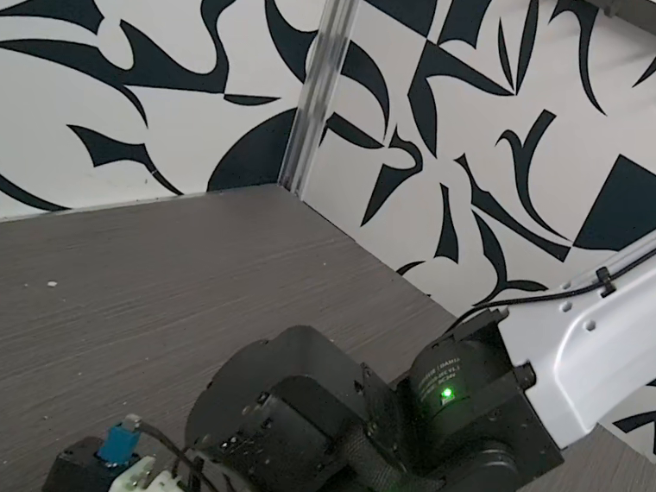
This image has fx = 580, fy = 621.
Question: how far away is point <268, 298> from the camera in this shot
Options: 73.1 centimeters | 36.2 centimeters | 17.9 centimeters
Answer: 73.1 centimeters

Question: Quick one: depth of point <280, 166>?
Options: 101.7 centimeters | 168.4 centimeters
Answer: 101.7 centimeters

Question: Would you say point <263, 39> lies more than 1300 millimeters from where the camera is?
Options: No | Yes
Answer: No

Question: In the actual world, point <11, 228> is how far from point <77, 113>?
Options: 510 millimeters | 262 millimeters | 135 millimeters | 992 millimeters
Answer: 135 millimeters

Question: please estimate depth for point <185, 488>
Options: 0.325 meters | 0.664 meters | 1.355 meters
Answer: 0.325 meters

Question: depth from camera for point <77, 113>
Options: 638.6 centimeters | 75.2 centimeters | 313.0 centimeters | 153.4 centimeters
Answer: 75.2 centimeters

